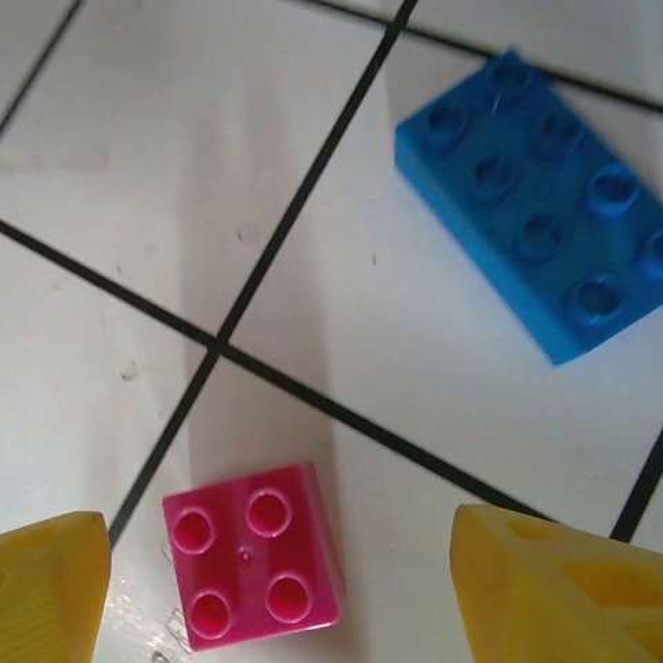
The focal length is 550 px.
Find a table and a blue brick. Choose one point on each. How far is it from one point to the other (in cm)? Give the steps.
Table: at (29, 346), depth: about 15.4 cm
Blue brick: at (549, 200), depth: about 11.2 cm
Offset in the image plane: about 12.9 cm
Depth offset = 15.4 - 11.2 = 4.2 cm
Straight-line distance = sqrt(offset in the image plane^2 + depth offset^2) = sqrt(12.9^2 + 4.2^2) = 13.6 cm
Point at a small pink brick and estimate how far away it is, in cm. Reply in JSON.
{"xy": [252, 560], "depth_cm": 11.1}
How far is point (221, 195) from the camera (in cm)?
15.0
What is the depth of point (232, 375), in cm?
14.0
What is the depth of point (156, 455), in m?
0.140
